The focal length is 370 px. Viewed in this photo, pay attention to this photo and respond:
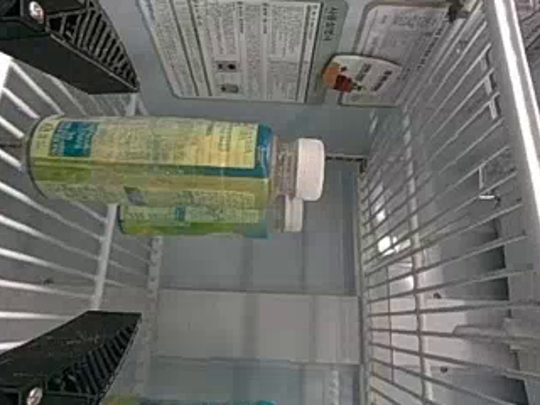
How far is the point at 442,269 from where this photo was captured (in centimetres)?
51.0

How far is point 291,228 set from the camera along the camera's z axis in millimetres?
361

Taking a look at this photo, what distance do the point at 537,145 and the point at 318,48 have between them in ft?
0.659

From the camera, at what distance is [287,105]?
1.332ft

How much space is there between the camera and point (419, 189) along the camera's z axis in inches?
12.60

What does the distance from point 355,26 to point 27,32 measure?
0.247 m

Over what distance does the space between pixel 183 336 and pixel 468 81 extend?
0.417 metres

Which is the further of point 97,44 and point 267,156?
point 267,156

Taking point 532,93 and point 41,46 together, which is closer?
point 41,46

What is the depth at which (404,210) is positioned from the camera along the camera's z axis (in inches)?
14.01

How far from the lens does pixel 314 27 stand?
0.978 ft

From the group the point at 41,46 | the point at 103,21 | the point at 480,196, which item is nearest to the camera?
the point at 41,46

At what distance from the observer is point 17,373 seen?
0.111 m

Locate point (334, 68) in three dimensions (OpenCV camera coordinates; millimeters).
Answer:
(60, -123, 334)

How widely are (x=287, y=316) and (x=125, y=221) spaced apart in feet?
0.787

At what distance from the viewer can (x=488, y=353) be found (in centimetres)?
45.6

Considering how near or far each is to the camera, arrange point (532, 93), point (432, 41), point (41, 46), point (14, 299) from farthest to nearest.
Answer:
point (14, 299) > point (432, 41) > point (532, 93) > point (41, 46)

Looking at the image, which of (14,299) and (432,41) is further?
(14,299)

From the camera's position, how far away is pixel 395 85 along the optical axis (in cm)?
35.8

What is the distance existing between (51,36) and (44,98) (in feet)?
0.456

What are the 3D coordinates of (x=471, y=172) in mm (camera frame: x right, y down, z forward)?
(132, -19, 236)

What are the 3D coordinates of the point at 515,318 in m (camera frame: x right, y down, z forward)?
(0.310, 0.146, 0.454)

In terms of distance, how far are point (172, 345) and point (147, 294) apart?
0.072 metres
